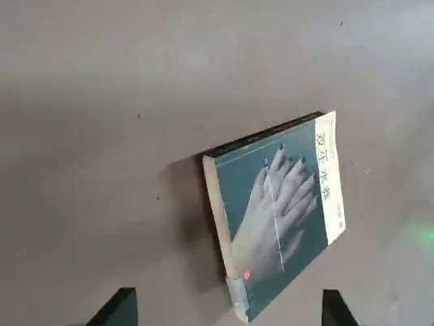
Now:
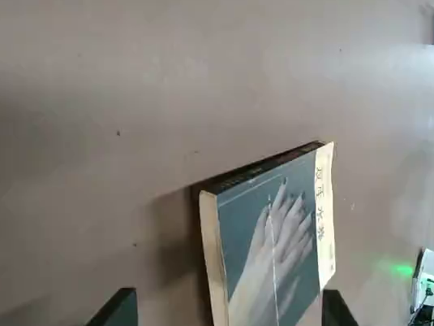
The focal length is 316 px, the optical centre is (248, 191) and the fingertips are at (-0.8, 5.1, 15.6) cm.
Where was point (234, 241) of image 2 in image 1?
[233, 196]
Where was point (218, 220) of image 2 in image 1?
[217, 178]
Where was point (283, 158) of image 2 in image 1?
[280, 128]
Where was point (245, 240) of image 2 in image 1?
[244, 195]
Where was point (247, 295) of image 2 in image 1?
[249, 239]
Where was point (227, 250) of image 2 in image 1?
[227, 202]
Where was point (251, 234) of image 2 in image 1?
[249, 190]
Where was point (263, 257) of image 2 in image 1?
[263, 209]
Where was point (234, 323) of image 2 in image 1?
[238, 260]
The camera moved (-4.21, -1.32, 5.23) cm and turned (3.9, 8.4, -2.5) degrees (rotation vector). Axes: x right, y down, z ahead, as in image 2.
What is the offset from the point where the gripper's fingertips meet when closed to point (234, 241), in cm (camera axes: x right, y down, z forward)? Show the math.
Match in image 1: (233, 196)
Lens distortion: small
Without the rotation = (233, 196) rotated by (-3.9, -8.4, 2.5) degrees = (185, 216)
Parallax in x = 185 − 234 = -49 px
Pixels from centre = 185 − 248 = -63 px
Depth = (focal length × move right − pixels from centre × move ahead) ÷ parallax = (316 × (-4.21) − (-63) × 5.23) ÷ (-49) = (-1330.36 − (-329.49)) ÷ (-49) = -1000.87 ÷ (-49) = 20.4 cm
Right of the camera = (x − centre x) × depth ÷ focal length = (234 − 248) × 20.4 ÷ 316 = -0.9 cm
Down from the camera = (y − centre y) × depth ÷ focal length = (241 − 191) × 20.4 ÷ 316 = 3.2 cm
From the fingertips = (right, down, depth) − fingertips = (-0.9, 3.2, 20.4) − (-0.8, 5.1, 15.6) = (-0.1, -1.9, 4.8) cm
If I closed now, would that point be between the fingertips? no
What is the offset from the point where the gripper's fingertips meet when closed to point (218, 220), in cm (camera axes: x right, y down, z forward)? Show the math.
Match in image 1: (217, 178)
Lens distortion: small
Without the rotation = (217, 178) rotated by (-3.9, -8.4, 2.5) degrees = (169, 197)
Parallax in x = 169 − 218 = -49 px
Pixels from centre = 169 − 248 = -79 px
Depth = (focal length × move right − pixels from centre × move ahead) ÷ parallax = (316 × (-4.21) − (-79) × 5.23) ÷ (-49) = (-1330.36 − (-413.17)) ÷ (-49) = -917.19 ÷ (-49) = 18.7 cm
Right of the camera = (x − centre x) × depth ÷ focal length = (218 − 248) × 18.7 ÷ 316 = -1.8 cm
Down from the camera = (y − centre y) × depth ÷ focal length = (220 − 191) × 18.7 ÷ 316 = 1.7 cm
From the fingertips = (right, down, depth) − fingertips = (-1.8, 1.7, 18.7) − (-0.8, 5.1, 15.6) = (-1.0, -3.4, 3.1) cm
If I closed now, would that point be between the fingertips? no
